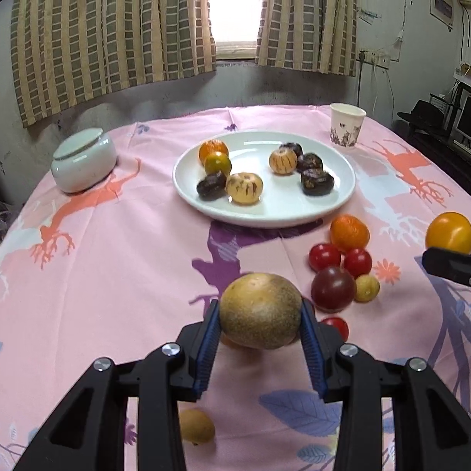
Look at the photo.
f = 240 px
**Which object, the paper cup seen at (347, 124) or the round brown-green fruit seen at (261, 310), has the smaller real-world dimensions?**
round brown-green fruit

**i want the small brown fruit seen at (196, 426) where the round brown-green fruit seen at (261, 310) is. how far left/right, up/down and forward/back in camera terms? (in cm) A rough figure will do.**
right by 4 / up by 9 / back by 2

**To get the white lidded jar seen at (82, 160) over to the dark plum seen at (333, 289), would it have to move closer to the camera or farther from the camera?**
closer

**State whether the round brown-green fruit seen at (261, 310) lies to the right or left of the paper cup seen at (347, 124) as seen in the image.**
left

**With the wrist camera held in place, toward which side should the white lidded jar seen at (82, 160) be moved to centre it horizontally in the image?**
right

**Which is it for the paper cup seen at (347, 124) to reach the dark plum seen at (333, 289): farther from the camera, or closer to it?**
closer

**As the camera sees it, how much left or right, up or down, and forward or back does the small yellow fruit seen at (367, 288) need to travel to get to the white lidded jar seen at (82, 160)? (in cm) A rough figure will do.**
left by 39 / up by 18 / forward by 10

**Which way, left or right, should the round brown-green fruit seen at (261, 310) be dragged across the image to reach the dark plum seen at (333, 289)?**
right

